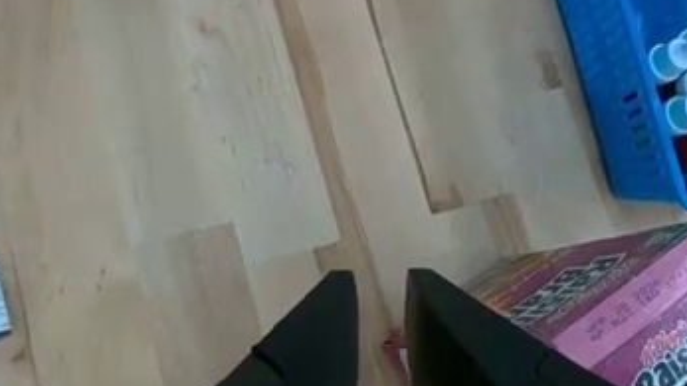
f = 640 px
Estimate how far from the lens the spot at pixel (327, 206) is. No need to be exact. -> 29 cm
Depth reading at the spot at pixel (309, 266)? No need to be exact. -> 28 cm
Give the depth of the spot at pixel (355, 119) relative to the camera. No need to be exact. -> 30 cm
ok so the spot at pixel (254, 242) and the pink raisin bran carton at (630, 317), which one is further away from the camera in this shot -> The spot at pixel (254, 242)
I'd like to know the distance between the spot at pixel (14, 383) and the pink raisin bran carton at (630, 317). No need to be exact. -> 22 cm
Tell me the distance from the viewpoint to the spot at pixel (14, 383). No need to be exact. -> 24 cm
Compute the depth of the spot at pixel (60, 309) in camera coordinates. No need to be exact. -> 25 cm
Report the point-to-point distance between the spot at pixel (60, 309) and the spot at pixel (309, 266). No need to be exact. -> 10 cm
